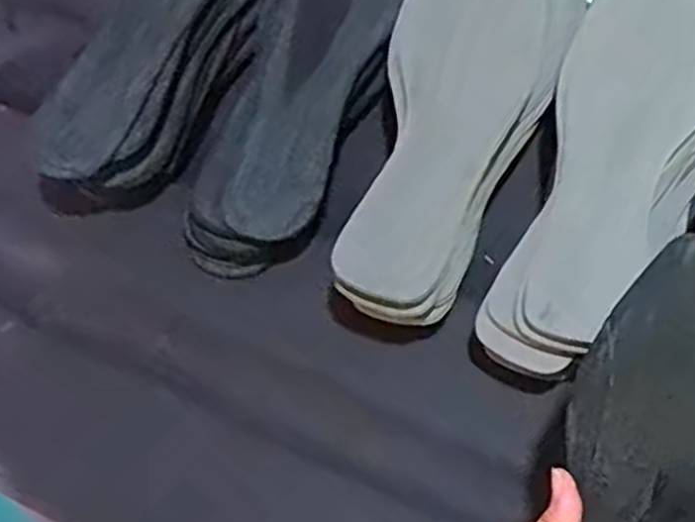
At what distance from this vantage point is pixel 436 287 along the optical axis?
0.429 m

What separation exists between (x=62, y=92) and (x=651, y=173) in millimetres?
359

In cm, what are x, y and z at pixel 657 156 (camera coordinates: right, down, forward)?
(17.6, -5.9, 42.9)

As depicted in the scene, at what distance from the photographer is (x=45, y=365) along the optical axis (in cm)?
50.8

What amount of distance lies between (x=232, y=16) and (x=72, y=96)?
118 millimetres

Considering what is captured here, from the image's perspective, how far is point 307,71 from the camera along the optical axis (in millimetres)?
535

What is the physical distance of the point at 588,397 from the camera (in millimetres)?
322

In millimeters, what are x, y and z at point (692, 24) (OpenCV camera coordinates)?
(205, -139, 452)

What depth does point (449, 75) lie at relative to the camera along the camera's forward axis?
47.7 centimetres

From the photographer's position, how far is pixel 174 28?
542mm

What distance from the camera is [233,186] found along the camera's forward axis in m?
0.494

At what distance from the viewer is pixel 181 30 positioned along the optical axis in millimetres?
541

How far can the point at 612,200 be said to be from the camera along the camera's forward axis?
1.381 ft

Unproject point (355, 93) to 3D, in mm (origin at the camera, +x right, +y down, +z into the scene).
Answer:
(10, -106, 531)
